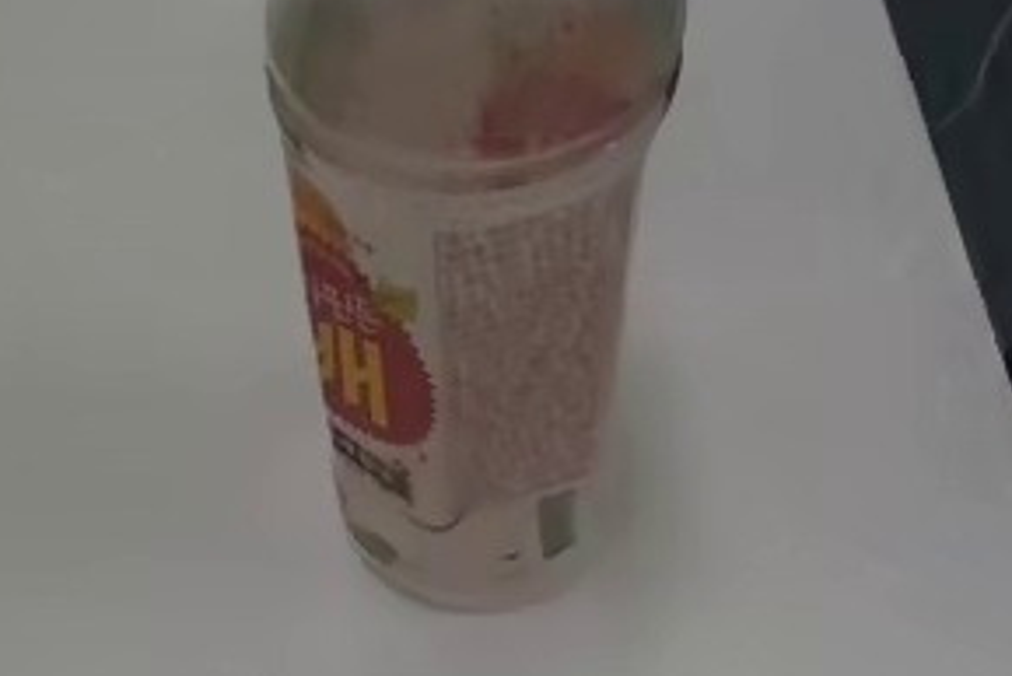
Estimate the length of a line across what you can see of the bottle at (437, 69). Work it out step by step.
Actual span ≈ 6.4 cm
Edge pixels: (268, 33), (665, 118)
Span in the image = √((665 - 268)² + (118 - 33)²) = 406 px
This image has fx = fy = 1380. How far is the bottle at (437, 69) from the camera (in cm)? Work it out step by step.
Depth = focal length · actual span / span in the image = 1380 · 6.4 / 406 = 21.8 cm
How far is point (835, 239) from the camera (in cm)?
37.5
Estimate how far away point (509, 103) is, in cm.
20.2
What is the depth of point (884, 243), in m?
0.373
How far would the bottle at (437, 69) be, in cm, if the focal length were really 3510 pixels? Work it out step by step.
Depth = focal length · actual span / span in the image = 3510 · 6.4 / 406 = 55.3 cm
